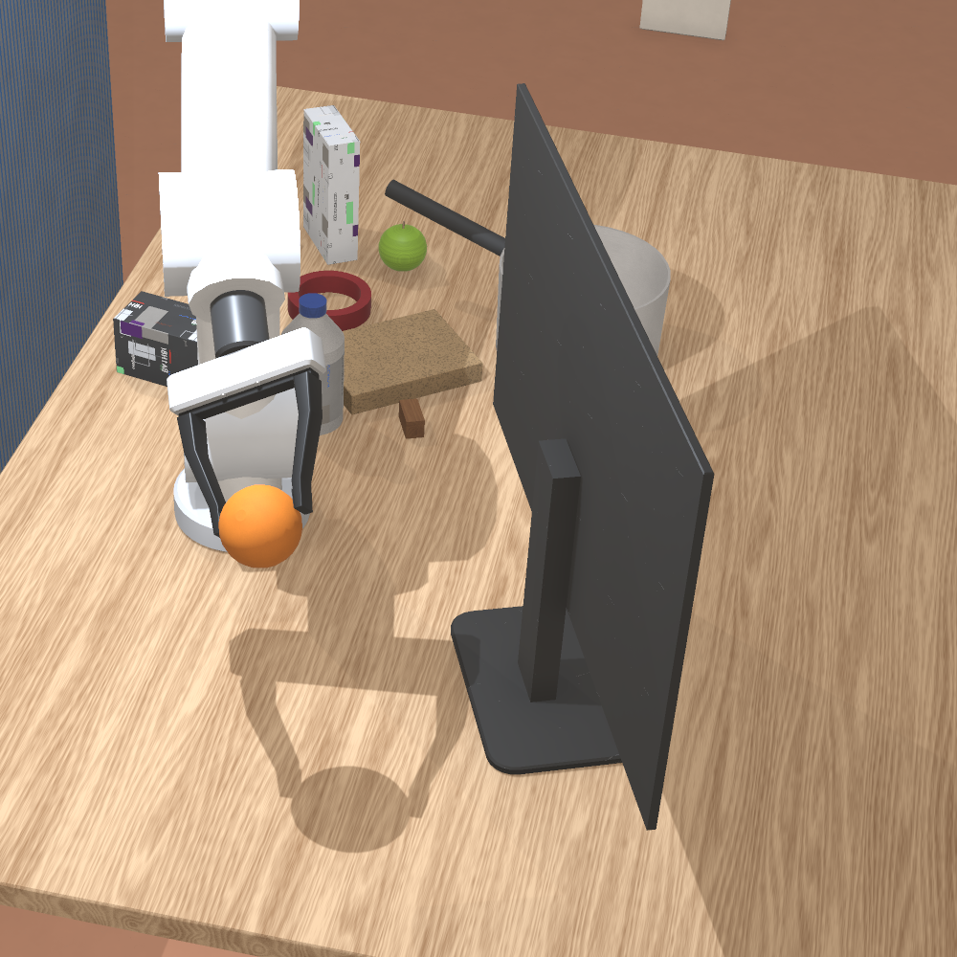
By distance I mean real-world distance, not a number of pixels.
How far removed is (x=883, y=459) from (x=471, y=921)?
823 millimetres

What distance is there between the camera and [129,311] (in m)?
2.259

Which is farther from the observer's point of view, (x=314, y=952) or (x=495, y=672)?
(x=495, y=672)

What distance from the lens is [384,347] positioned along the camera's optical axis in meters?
2.314

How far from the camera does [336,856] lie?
1.738m

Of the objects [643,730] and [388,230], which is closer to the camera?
[643,730]

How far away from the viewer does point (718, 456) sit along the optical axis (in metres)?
2.230

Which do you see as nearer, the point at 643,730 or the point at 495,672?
the point at 643,730

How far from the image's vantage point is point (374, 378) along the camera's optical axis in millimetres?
2264

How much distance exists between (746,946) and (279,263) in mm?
707

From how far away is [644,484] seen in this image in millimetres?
1541

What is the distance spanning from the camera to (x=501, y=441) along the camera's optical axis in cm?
222.9

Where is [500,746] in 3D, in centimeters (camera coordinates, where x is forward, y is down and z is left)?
(184.1, 24.8, -2.0)

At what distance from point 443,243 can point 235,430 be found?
658 millimetres

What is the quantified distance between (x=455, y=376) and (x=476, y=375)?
0.029 meters

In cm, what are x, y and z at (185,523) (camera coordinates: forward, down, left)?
(205.6, 4.6, 30.3)

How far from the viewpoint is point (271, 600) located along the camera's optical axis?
199.8 cm
